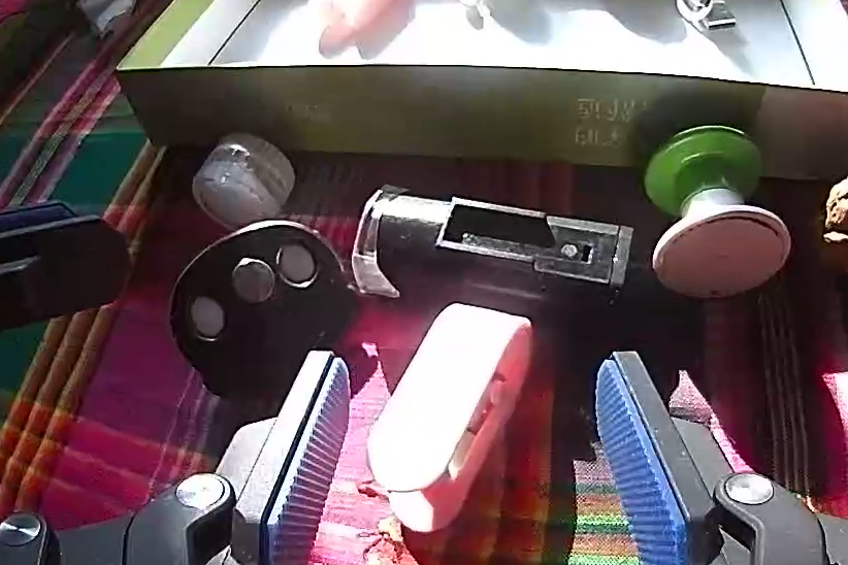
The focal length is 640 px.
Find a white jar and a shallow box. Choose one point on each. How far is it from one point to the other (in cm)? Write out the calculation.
White jar: at (242, 177), depth: about 16.8 cm
Shallow box: at (421, 115), depth: about 18.0 cm
Difference in the image plane: about 5.2 cm
Depth difference = 18.0 - 16.8 = 1.2 cm
Distance = sqrt(difference in the image plane^2 + depth difference^2) = sqrt(5.2^2 + 1.2^2) = 5.3 cm
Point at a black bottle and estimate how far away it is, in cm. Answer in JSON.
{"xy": [493, 244], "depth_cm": 14.7}
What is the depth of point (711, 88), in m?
0.154
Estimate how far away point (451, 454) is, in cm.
11.0
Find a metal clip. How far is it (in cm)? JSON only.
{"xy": [705, 2], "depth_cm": 22.1}
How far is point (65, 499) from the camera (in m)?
0.131
